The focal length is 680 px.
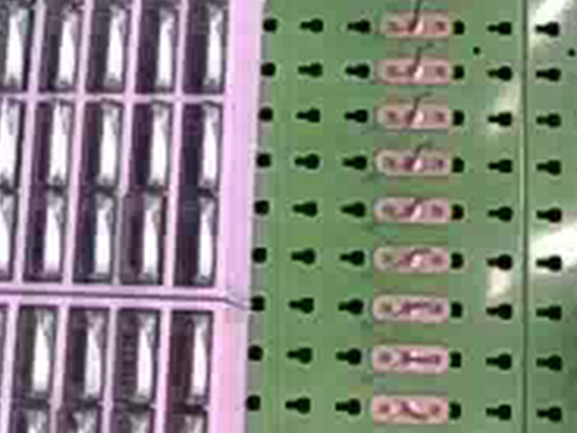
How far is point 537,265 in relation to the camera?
27.05 inches

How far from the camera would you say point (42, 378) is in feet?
1.756

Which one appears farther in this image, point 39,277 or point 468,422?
point 468,422

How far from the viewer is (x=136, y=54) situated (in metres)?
0.582

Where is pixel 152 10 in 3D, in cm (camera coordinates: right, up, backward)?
(-11.5, 17.3, -59.1)

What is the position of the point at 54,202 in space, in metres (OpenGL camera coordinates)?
(-0.191, 0.011, -0.563)

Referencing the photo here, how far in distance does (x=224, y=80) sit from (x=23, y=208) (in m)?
0.196

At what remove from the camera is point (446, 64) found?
71.9 cm

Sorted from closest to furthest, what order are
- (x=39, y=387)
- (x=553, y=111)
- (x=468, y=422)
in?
(x=39, y=387) < (x=468, y=422) < (x=553, y=111)

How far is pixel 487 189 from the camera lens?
2.268 feet

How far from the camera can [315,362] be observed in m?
0.672

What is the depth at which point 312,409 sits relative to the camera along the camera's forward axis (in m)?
0.663

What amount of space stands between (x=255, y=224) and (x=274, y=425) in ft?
0.671

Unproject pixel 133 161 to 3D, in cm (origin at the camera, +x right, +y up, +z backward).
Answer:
(-12.8, 4.4, -56.9)

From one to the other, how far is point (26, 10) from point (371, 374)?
45.5 centimetres

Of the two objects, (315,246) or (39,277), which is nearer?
(39,277)

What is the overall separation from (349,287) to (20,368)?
315 mm

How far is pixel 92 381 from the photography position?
1.739ft

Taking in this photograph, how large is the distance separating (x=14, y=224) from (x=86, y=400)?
0.156 m

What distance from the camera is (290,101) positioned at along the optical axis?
2.381 feet

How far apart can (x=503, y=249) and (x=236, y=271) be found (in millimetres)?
273

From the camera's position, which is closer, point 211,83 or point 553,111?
point 211,83

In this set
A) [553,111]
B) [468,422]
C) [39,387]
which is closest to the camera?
[39,387]
